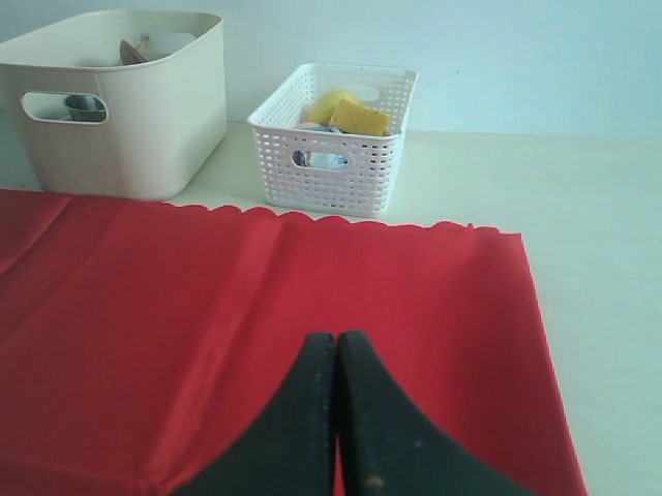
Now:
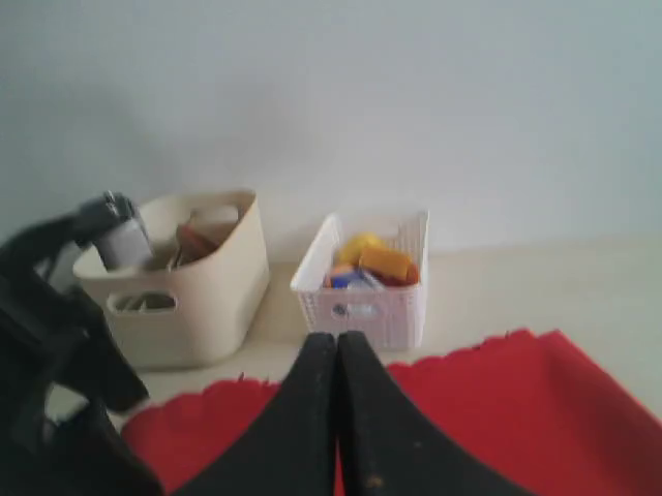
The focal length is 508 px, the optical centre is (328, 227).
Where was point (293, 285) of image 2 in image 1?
[250, 119]
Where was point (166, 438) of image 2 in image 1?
[77, 263]
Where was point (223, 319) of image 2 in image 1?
[164, 149]
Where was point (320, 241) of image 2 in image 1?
[289, 87]
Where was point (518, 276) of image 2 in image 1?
[500, 162]
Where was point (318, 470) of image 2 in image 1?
on the gripper
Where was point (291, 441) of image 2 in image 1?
on the gripper
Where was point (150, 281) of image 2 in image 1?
[75, 80]
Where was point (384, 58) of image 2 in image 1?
out of view
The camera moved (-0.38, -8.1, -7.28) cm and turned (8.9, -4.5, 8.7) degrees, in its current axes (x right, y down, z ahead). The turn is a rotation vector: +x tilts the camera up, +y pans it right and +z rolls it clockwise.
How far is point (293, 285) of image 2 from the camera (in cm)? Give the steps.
In image 1: (250, 119)
Lens distortion: small
With the camera's turn undone = (250, 119) rotated by (-8.9, 4.5, -8.7) degrees = (282, 209)
Disparity in y = 209 − 285 = -76 px
Pixels from centre = 209 − 227 = -18 px
Depth = (focal length × move down − pixels from centre × move ahead) / disparity = (508 × (-8.1) − (-18) × (-7.28)) / (-76) = (-4114.8 − 131.04) / (-76) = -4245.84 / (-76) = 55.9 cm
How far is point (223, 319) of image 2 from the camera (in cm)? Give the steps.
In image 1: (164, 149)
Lens distortion: small
With the camera's turn undone = (164, 149) rotated by (-8.9, 4.5, -8.7) degrees = (204, 251)
Disparity in y = 251 − 319 = -68 px
Pixels from centre = 251 − 227 = 24 px
Depth = (focal length × move down − pixels from centre × move ahead) / disparity = (508 × (-8.1) − 24 × (-7.28)) / (-68) = (-4114.8 − (-174.72)) / (-68) = -3940.08 / (-68) = 57.9 cm
